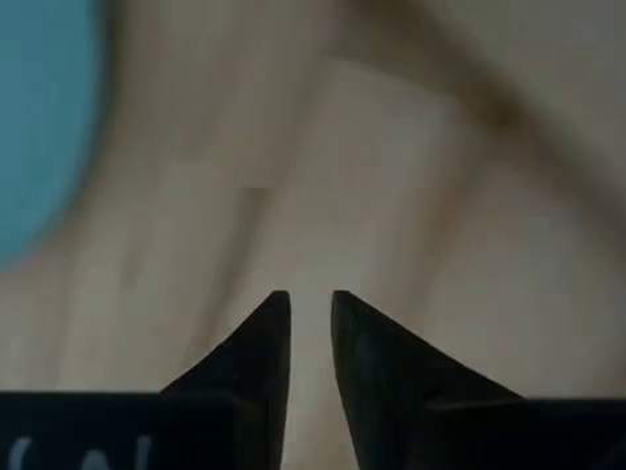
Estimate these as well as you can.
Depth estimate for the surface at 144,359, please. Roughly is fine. 7 in from the camera.
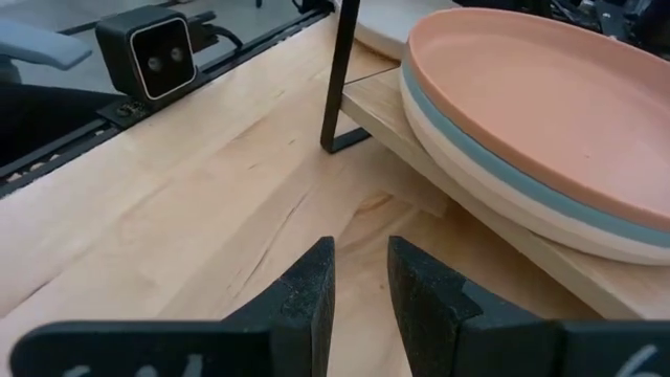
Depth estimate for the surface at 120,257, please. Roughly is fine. 6 in from the camera.
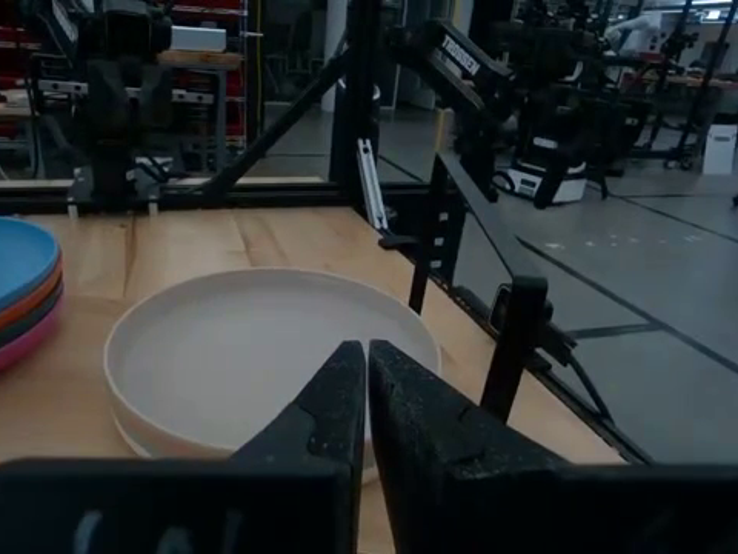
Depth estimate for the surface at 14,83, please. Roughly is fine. 104 in from the camera.
